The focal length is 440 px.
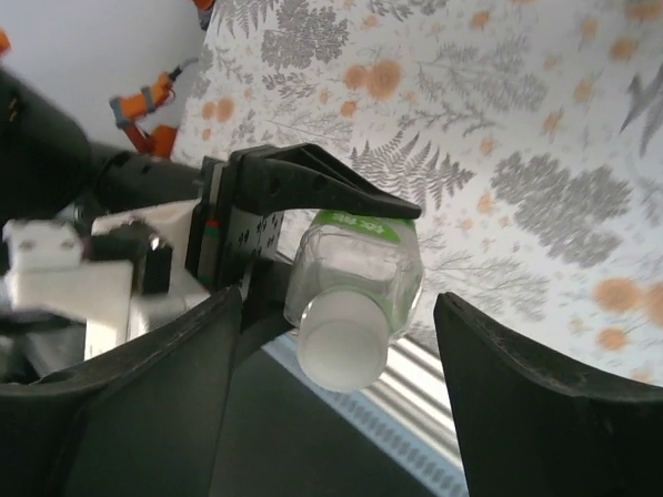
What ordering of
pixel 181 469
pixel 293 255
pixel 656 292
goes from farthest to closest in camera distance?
pixel 293 255, pixel 656 292, pixel 181 469

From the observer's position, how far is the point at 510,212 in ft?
1.386

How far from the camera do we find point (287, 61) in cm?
60.3

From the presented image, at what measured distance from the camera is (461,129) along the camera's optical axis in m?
0.453

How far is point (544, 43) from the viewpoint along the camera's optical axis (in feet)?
1.327

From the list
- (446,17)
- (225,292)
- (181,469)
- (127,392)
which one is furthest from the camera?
(446,17)

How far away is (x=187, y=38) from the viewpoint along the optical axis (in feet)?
2.500

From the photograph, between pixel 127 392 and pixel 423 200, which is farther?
pixel 423 200

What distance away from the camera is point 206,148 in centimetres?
70.6

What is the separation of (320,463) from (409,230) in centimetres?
43.9

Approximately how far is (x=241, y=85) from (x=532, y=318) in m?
0.517

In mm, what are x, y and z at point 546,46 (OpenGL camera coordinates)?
(204, 192, -403)

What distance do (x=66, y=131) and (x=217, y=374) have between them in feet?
0.422

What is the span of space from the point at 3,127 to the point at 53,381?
0.120 m

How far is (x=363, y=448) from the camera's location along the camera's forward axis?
0.519m

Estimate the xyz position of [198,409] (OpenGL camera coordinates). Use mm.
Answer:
(-32, -39, -106)

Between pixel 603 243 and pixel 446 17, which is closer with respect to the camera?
pixel 603 243

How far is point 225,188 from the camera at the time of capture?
0.573ft

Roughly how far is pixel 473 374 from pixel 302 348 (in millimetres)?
66

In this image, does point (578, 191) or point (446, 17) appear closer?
point (578, 191)

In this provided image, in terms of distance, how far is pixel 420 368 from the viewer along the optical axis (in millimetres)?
478

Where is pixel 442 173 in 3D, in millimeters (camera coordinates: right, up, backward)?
(119, 80, -465)

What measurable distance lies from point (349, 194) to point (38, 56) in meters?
0.630
